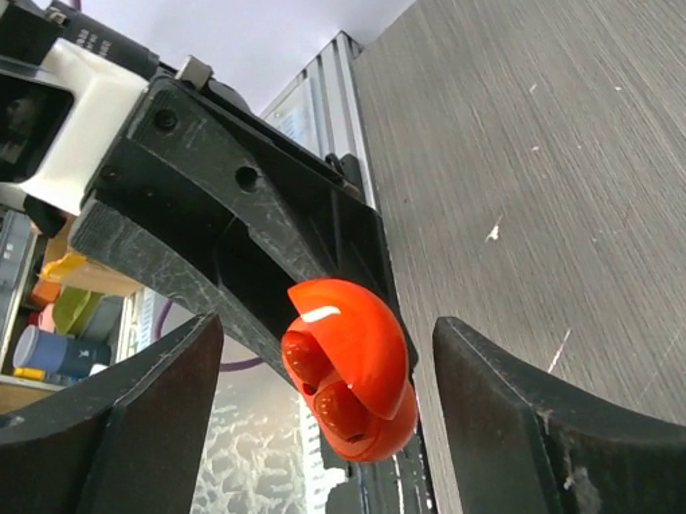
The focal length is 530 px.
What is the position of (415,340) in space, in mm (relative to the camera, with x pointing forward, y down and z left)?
(418, 66, -57)

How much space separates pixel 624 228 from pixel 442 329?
23.9 centimetres

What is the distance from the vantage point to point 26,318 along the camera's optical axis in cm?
340.5

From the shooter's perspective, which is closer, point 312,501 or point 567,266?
point 567,266

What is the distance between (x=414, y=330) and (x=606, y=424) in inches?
13.97

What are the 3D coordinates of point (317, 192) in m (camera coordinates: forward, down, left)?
(0.208, -0.025, 0.010)

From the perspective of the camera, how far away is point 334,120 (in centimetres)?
61.5

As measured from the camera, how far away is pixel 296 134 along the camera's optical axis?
67.1 cm

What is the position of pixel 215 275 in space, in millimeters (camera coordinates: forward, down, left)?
(188, 7, 46)

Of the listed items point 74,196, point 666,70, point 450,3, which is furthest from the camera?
point 450,3

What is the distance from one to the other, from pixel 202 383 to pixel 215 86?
120 mm

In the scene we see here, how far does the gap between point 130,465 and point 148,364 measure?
2.2 centimetres

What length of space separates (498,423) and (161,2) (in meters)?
0.672

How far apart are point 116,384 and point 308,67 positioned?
26.62 inches

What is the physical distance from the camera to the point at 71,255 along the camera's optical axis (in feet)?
2.497

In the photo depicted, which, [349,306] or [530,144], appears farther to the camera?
[530,144]

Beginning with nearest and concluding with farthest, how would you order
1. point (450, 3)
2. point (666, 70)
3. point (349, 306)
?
1. point (349, 306)
2. point (666, 70)
3. point (450, 3)

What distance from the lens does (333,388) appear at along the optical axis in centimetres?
14.5

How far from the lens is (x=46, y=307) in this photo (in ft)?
11.089

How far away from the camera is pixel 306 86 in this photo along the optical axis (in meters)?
0.695

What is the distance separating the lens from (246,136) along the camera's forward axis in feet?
0.617

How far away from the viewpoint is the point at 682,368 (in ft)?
0.911
